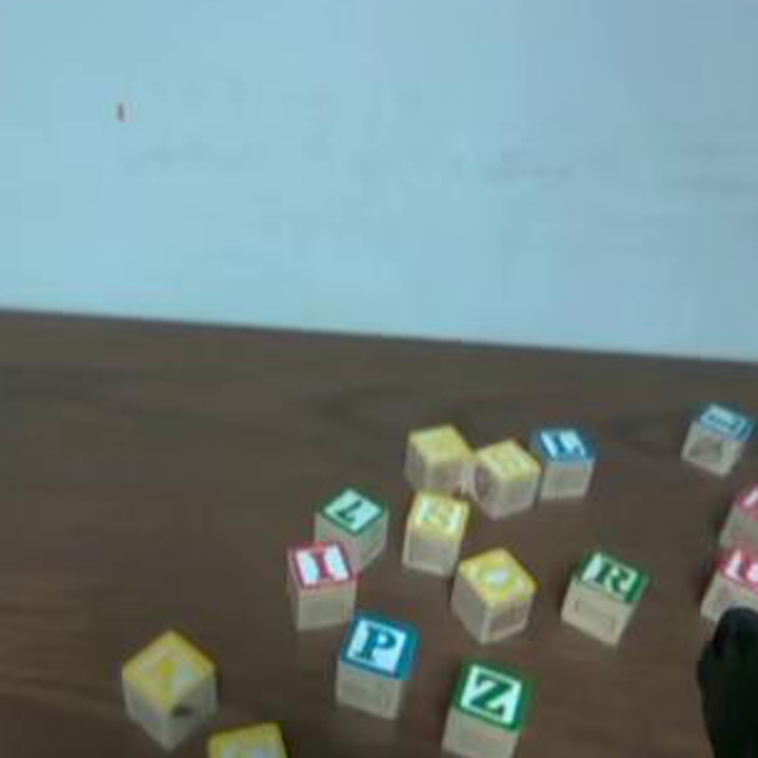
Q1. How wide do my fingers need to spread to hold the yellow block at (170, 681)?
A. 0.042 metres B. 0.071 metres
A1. A

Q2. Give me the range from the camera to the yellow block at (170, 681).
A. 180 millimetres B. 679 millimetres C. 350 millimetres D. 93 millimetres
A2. C

